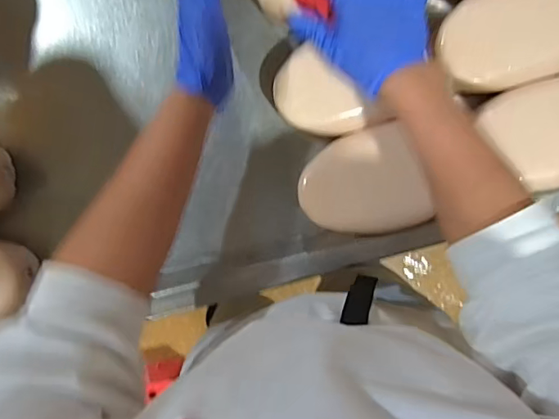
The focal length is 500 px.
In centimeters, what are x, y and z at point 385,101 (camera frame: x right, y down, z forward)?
(8.6, -8.7, 39.9)

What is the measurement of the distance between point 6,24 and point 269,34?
271 millimetres

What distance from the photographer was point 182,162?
405 millimetres

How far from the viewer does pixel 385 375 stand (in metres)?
0.27

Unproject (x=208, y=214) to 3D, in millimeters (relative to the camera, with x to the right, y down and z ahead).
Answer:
(-76, 5, 547)

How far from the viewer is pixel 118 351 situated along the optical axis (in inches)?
13.77

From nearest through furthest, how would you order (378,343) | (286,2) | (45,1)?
(378,343) < (286,2) < (45,1)

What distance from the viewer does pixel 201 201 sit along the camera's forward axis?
548mm

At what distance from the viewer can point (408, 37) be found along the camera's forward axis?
435 mm

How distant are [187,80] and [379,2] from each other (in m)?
0.18

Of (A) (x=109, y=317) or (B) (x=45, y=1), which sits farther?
(B) (x=45, y=1)

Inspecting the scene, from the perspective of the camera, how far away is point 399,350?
0.30 m

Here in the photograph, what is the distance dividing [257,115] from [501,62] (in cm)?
24.9

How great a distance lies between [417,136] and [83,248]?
267 mm

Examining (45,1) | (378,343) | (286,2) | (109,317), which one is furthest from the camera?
(45,1)

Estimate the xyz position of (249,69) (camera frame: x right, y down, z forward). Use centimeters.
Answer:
(-3.1, -15.0, 53.2)

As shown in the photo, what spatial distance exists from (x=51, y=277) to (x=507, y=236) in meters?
0.32

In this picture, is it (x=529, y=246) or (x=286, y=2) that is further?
(x=286, y=2)

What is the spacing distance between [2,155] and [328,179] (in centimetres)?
33.6

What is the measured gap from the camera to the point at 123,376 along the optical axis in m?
0.34

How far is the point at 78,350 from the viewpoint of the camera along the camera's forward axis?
33.0 cm

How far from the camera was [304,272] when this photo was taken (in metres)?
0.53
